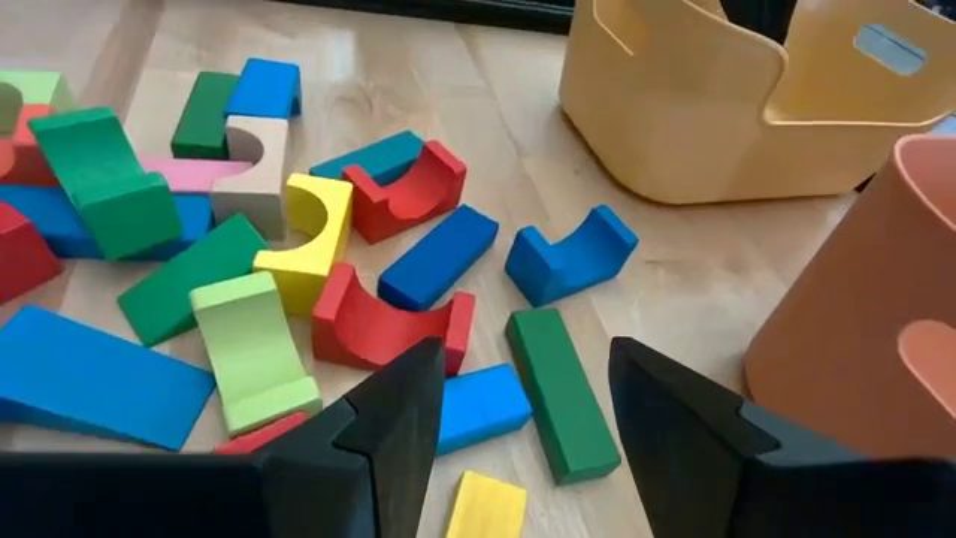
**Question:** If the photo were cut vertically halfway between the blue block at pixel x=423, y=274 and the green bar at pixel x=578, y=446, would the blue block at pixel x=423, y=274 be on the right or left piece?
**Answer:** left

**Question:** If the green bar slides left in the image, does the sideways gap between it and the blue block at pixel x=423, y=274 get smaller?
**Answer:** yes

